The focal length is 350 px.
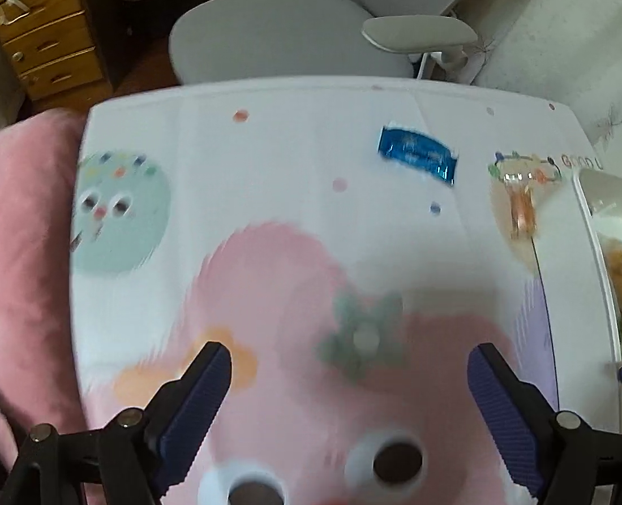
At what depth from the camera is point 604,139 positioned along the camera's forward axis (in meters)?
0.37

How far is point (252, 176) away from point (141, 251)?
0.11 m

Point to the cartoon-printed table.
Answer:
(290,167)

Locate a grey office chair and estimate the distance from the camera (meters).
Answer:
(347, 3), 0.680 meters

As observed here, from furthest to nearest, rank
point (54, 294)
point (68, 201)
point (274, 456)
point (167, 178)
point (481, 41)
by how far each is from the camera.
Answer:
point (481, 41)
point (68, 201)
point (54, 294)
point (167, 178)
point (274, 456)

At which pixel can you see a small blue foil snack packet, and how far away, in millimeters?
(417, 151), 297 millimeters

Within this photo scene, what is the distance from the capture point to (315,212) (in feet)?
0.93

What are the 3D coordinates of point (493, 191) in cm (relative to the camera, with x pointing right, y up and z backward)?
(18.8, 6.4, -32.2)

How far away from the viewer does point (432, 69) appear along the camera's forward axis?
0.61 metres

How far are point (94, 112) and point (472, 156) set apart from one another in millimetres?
400

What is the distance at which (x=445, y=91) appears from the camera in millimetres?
359

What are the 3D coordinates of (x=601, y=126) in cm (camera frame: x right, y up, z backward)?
(45.0, 20.3, -37.9)

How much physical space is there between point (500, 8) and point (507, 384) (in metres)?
0.65

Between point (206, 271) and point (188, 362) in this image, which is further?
point (206, 271)

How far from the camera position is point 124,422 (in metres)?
0.07

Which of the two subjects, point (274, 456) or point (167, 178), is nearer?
point (274, 456)

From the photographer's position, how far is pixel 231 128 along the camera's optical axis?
11.76 inches

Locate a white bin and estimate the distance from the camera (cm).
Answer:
(571, 290), 25.0 cm

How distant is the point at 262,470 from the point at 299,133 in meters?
0.28

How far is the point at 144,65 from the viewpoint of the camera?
1.12 metres

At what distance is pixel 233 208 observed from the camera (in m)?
0.28
